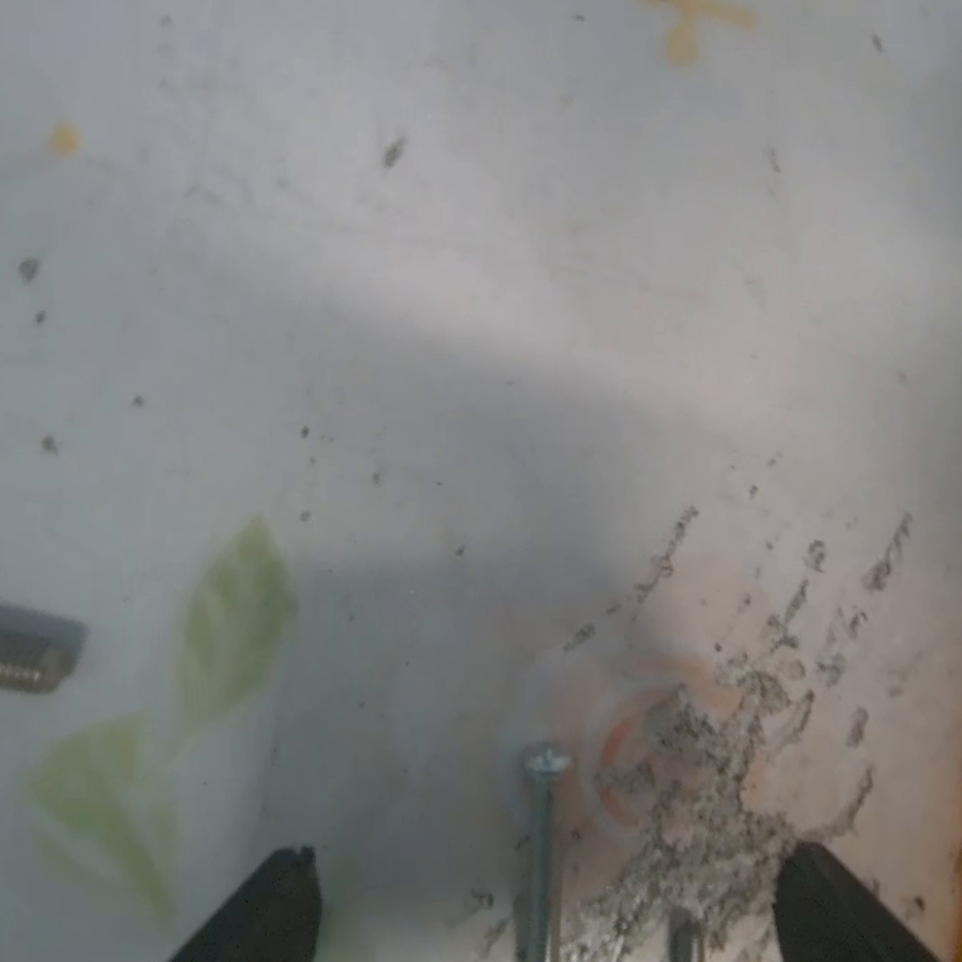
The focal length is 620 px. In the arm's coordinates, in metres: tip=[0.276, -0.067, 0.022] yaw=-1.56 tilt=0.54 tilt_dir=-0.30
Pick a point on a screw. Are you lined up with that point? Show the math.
Screw: at (542, 762)
Going straight down, the gripper lands at: (531, 817)
Gap right in the image: about 0.002 m
Gap up in the image: about 0.009 m
Image right, in the arm's axes = (cos(yaw), sin(yaw)) = (cos(-1.56), sin(-1.56)) = (0.011, -1.000)
Image up, in the arm's axes = (-sin(yaw), cos(yaw)) = (1.000, 0.011)
Move = gap right * image right + gap up * image up = 0.002 * (0.011, -1.000) + 0.009 * (1.000, 0.011) = (0.009, -0.002) m
Goal = tip + move = (0.276, -0.067) + (0.009, -0.002) = (0.285, -0.069) m
Length of the move = sqrt(0.009^2 + (-0.002)^2) = 0.009 m
Lined up (within 0.02 m)? 0.009 < 0.02, so yes
